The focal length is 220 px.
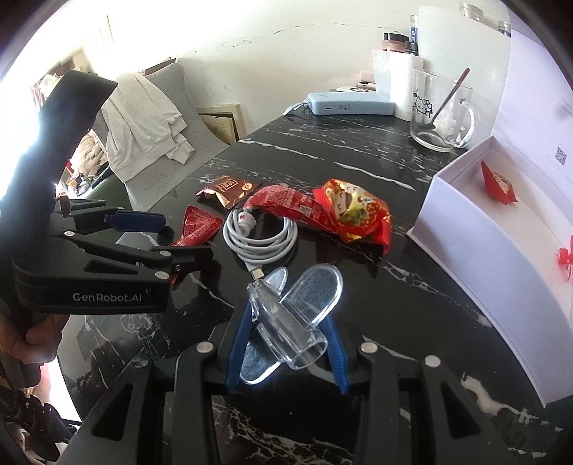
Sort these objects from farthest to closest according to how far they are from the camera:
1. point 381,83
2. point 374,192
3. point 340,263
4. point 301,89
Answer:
point 301,89 → point 381,83 → point 374,192 → point 340,263

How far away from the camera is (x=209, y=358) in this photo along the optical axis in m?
0.070

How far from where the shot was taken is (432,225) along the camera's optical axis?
0.129 metres

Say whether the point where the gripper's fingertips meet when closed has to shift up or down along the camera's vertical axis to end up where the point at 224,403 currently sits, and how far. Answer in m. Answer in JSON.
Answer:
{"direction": "down", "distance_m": 0.054}

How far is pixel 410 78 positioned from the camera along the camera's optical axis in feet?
0.775

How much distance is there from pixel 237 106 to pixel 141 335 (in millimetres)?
874

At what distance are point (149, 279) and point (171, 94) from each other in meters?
0.909

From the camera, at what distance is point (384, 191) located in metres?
0.191

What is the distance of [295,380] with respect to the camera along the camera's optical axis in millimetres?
107

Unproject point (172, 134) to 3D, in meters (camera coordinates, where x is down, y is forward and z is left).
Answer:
(-0.427, 0.674, 0.422)

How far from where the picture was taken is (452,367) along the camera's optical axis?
0.092m

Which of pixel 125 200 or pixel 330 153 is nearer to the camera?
pixel 330 153

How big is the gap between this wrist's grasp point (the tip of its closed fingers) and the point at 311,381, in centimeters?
4.6

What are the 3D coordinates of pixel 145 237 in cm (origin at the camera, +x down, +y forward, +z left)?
(-1.1, 19.4, 14.3)

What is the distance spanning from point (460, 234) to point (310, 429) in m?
0.147

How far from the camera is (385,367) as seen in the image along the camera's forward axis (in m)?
0.063

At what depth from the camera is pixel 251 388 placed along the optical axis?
106 mm

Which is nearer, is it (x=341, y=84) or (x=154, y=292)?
(x=154, y=292)

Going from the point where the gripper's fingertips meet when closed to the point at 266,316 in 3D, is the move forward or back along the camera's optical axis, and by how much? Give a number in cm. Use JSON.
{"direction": "back", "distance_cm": 2.0}

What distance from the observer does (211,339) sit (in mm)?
82

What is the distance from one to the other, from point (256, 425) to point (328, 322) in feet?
0.240

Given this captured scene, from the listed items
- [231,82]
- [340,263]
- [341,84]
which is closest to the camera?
[340,263]

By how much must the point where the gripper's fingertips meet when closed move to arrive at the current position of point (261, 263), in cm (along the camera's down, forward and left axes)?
(-2.6, 1.9, 1.7)

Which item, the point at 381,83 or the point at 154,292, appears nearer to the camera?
the point at 154,292

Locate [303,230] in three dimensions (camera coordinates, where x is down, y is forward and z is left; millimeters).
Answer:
(-14, 172, -15)

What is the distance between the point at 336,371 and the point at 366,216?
0.098 m

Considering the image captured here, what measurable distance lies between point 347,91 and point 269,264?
43.0cm
